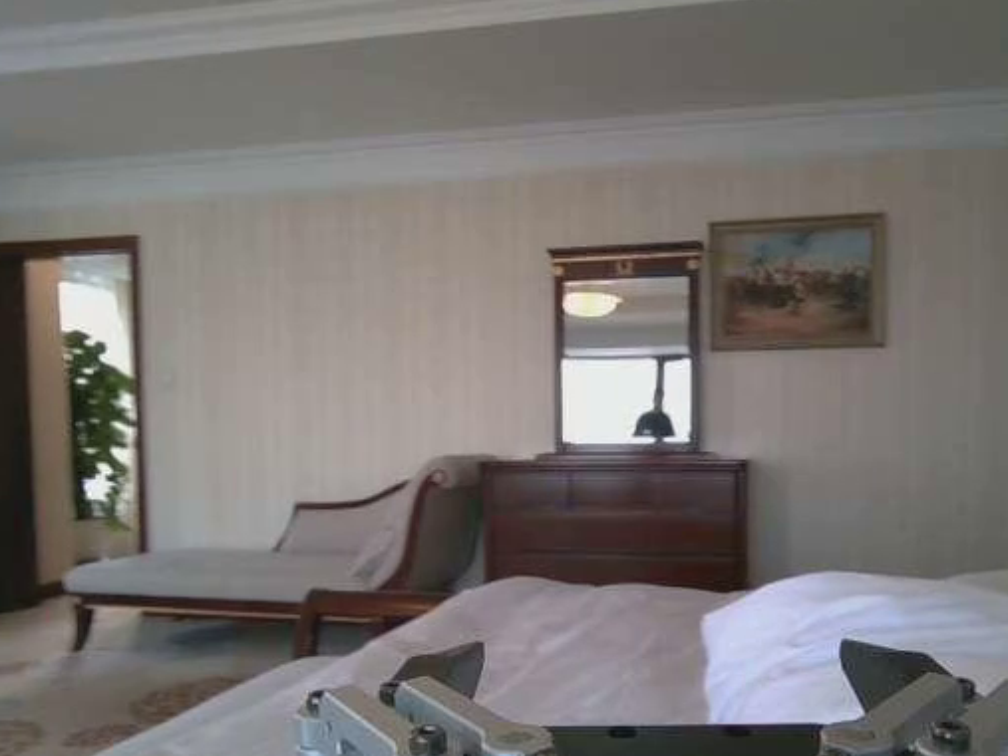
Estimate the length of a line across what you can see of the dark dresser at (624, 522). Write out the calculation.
Actual size ≈ 107.8 cm
Edges: (486, 522), (744, 522)
Size in the image = 744 − 486 = 258 px
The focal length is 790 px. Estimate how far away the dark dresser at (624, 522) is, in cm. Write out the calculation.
Distance = focal length × actual size / size in the image = 790 × 107.8 / 258 = 330.1 cm
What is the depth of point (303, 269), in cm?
387.5
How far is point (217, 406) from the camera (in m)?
3.98
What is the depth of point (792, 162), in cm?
346.2
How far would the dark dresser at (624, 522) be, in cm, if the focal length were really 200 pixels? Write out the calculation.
Distance = focal length × actual size / size in the image = 200 × 107.8 / 258 = 83.6 cm
